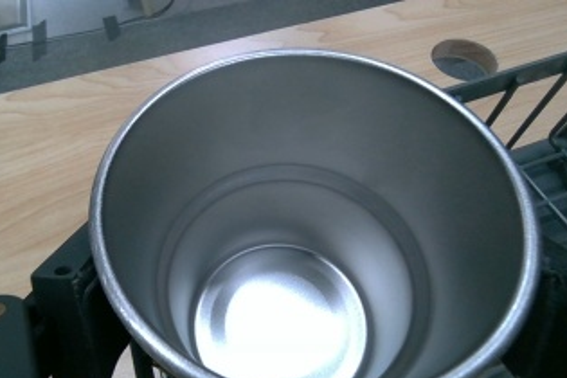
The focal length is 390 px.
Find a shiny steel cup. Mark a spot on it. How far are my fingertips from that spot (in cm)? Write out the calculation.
Where the fingertips would meet: at (288, 223), depth: about 11.2 cm
Shiny steel cup: at (314, 225), depth: about 10.5 cm
Ahead = object depth - fingertip depth = 10.5 - 11.2 = -0.7 cm
Right of the fingertips: about 0.6 cm
Down from the fingertips: about 0.1 cm
Total distance = sqrt(ahead^2 + right^2 + down^2) = sqrt((-0.7)^2 + 0.6^2 + 0.1^2) = 0.9 cm
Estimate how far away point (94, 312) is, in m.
0.069
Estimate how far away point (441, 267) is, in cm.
8.2
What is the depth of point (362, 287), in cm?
10.4
